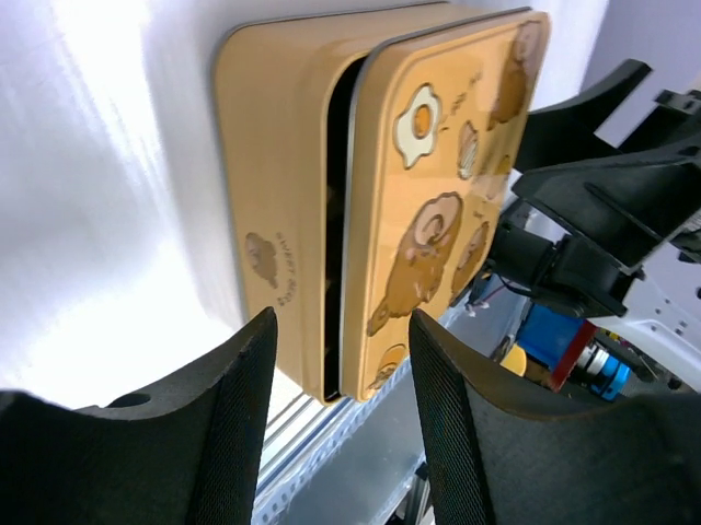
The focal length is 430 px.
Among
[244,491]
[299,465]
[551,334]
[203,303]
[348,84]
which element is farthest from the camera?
[551,334]

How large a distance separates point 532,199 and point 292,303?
134mm

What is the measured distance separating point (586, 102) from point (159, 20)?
10.68 inches

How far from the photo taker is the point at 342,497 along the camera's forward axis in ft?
1.684

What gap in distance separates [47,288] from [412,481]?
2.660 ft

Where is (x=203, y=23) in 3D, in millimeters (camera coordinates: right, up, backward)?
(-51, 84, -148)

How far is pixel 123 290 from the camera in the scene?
16.8cm

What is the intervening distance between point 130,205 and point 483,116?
0.159m

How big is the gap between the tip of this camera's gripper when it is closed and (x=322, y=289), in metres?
0.023

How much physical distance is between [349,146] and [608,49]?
0.645 m

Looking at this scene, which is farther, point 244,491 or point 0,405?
point 244,491

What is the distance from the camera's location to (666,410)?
33mm

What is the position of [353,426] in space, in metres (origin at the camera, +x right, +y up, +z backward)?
(0.002, -0.165, -0.439)

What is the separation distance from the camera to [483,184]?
25.1 centimetres

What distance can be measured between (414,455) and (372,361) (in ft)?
1.974

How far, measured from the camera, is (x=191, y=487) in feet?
0.217

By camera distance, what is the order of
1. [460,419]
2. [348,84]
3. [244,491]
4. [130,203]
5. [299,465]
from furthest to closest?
[299,465] > [130,203] > [348,84] > [244,491] > [460,419]

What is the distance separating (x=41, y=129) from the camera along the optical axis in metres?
0.125

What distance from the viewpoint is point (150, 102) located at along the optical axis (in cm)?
14.6

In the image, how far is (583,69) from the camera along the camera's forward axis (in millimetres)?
535

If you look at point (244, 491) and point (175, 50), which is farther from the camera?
point (175, 50)

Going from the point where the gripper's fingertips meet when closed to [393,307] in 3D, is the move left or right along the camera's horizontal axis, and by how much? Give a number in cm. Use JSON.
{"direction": "right", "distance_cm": 2.4}

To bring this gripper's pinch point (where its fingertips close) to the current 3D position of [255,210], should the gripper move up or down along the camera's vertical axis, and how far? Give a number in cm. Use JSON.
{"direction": "up", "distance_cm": 4.0}

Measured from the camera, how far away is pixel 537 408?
0.205 ft

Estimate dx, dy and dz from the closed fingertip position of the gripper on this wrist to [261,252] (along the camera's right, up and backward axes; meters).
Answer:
(-0.036, 0.024, -0.038)

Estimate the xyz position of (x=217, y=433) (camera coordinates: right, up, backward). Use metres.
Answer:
(-0.024, -0.031, -0.078)

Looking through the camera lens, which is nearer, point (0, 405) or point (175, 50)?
point (0, 405)
